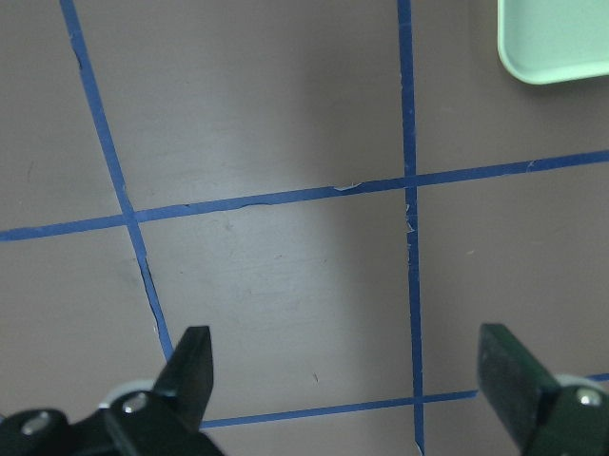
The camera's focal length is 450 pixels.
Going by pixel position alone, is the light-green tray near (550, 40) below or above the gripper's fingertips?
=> above
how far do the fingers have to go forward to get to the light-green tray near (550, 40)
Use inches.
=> about 8.3 in
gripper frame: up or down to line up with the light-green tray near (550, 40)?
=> up
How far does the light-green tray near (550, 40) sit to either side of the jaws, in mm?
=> 163 mm right
